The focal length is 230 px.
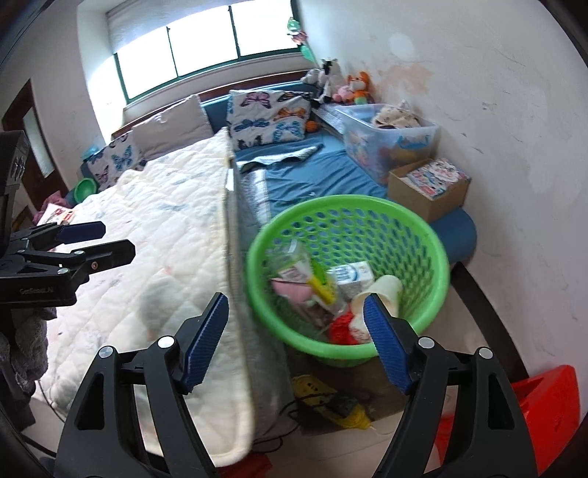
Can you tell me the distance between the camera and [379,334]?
9.0 centimetres

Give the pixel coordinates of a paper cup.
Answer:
(382,291)

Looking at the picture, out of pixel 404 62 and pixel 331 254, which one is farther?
pixel 404 62

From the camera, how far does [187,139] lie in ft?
4.527

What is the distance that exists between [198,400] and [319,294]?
0.223 meters

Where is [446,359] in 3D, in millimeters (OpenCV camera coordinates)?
(54, 44, 59)

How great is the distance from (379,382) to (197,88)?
100.76 inches

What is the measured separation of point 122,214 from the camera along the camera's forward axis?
1.331 feet

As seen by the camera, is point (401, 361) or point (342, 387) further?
point (342, 387)

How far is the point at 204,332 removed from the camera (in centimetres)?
8.4

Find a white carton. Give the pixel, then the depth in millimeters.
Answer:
[351,276], 408 millimeters

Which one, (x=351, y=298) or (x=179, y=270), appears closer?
(x=179, y=270)

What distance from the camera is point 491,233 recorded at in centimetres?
59.1

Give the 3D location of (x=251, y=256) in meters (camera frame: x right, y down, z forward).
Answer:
(-0.061, 0.026, 0.306)

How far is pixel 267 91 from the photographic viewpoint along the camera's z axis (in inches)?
53.73

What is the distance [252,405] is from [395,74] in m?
1.271

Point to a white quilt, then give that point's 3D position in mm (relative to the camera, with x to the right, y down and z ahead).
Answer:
(165, 228), at (-215, -15, 331)

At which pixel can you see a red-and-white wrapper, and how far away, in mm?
[344, 327], 331 mm

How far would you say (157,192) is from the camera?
1.446 feet

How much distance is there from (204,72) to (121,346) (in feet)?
8.046

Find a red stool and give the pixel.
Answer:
[544,397]

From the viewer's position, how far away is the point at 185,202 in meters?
0.379

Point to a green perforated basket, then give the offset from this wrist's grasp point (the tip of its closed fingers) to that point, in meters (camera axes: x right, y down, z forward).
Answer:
[423, 228], offset (0.187, -0.050, 0.169)
